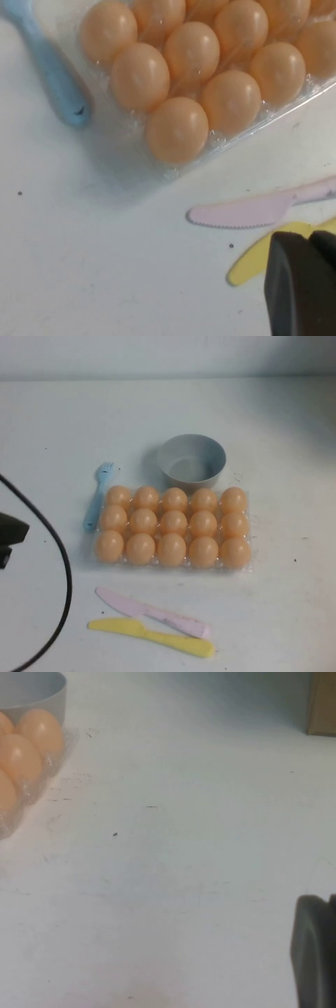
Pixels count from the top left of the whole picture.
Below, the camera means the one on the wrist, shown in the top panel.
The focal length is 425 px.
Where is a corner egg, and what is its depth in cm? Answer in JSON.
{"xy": [177, 129], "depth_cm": 28.3}
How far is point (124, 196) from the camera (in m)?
0.327
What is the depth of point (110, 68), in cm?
32.6
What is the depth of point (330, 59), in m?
0.328
